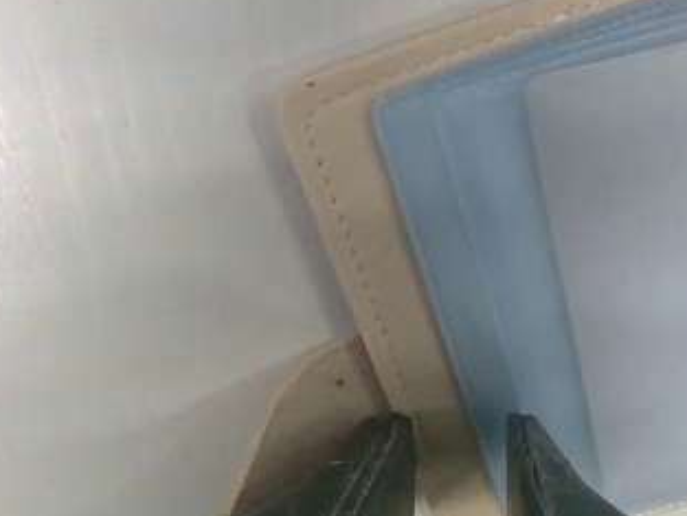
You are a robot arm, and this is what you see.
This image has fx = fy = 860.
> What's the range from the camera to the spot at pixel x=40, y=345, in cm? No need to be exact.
approximately 13 cm
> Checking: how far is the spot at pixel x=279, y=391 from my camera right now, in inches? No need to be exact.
approximately 6 in
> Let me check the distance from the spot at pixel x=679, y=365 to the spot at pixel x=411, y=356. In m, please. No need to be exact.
approximately 0.05 m
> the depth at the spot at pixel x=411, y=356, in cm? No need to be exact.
approximately 14 cm
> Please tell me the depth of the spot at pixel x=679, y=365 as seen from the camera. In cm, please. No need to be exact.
approximately 14 cm
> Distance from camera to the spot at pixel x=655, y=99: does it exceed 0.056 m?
yes
